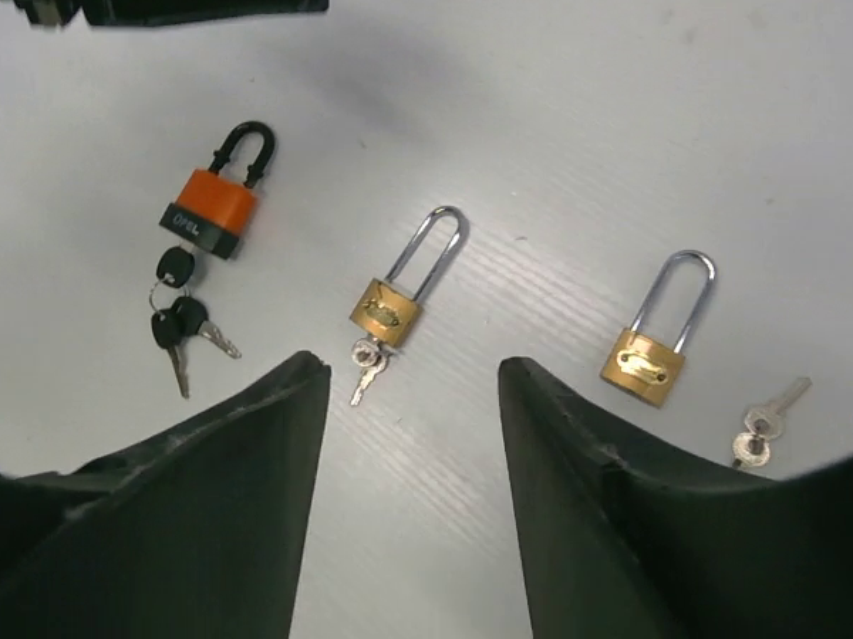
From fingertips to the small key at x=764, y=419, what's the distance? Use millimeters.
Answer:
approx. 189 mm
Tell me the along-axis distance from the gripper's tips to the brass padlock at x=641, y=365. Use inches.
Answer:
approx. 2.3 in
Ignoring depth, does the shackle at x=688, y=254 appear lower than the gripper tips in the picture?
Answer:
no
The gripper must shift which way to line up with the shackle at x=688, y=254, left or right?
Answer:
right
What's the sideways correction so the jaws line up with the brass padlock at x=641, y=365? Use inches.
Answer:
right: 4.1 in
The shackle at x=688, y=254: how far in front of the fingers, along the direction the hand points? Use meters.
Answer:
approx. 0.105 m
